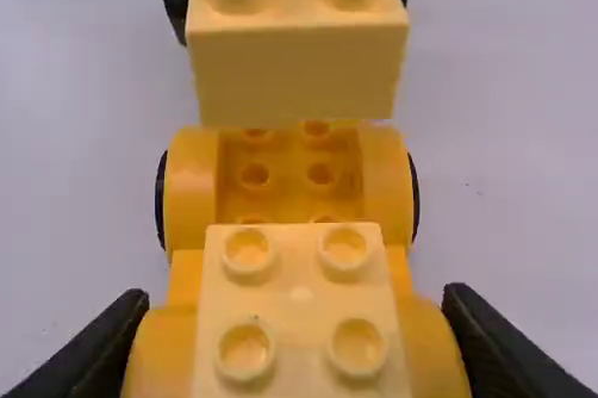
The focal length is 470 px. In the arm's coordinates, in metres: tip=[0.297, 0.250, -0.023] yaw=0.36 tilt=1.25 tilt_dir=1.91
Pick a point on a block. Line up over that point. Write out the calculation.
Block: at (299, 343)
Going straight down, the gripper lands at: (302, 315)
Offset right in the picture ≈ -0.001 m
Offset up in the picture ≈ -0.014 m
Picture right, in the arm's axes = (cos(yaw), sin(yaw)) = (cos(0.36), sin(0.36)) = (0.936, 0.352)
Picture up, in the arm's axes = (-sin(yaw), cos(yaw)) = (-0.352, 0.936)
Move = offset right × picture right + offset up × picture up = -0.001 × (0.936, 0.352) + (-0.014) × (-0.352, 0.936) = (0.004, -0.013) m
Goal = tip + move = (0.297, 0.250) + (0.004, -0.013) = (0.301, 0.237) m
Distance to move = √(0.004² + (-0.013)²) = 0.014 m
Lined up before moving (within 0.02 m)? 0.014 < 0.02, so yes
